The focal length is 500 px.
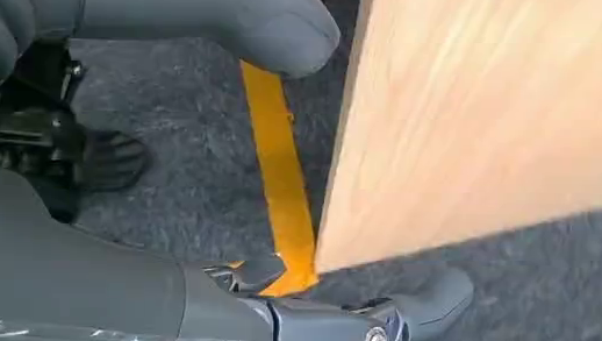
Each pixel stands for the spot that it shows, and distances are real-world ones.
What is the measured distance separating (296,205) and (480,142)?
0.41 meters

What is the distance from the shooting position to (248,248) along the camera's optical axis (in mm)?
760

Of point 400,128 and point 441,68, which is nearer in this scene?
point 441,68

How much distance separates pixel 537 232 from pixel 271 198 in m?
0.41

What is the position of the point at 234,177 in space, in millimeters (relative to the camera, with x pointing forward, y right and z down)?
(796, -102, 10)

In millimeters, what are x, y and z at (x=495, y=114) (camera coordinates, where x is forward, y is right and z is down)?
(372, 149, -43)

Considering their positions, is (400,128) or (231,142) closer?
(400,128)

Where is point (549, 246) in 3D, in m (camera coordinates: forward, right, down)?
(0.740, 0.378, 0.115)

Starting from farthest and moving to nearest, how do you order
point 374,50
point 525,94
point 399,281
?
point 399,281 > point 525,94 > point 374,50

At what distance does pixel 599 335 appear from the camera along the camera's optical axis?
69.6 centimetres

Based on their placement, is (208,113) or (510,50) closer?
(510,50)

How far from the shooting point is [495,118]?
0.38 meters

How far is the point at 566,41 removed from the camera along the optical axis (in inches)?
11.62

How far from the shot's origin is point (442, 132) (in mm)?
380

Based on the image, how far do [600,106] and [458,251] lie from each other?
1.248ft

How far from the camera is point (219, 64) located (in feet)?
2.84

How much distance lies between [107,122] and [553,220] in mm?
716

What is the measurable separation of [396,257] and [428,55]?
502 mm

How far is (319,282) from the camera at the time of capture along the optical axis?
0.75m

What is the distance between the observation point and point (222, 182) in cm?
79.2

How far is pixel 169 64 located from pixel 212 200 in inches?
9.97

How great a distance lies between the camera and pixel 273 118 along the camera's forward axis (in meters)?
0.84

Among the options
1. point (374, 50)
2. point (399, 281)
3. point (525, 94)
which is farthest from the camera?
point (399, 281)
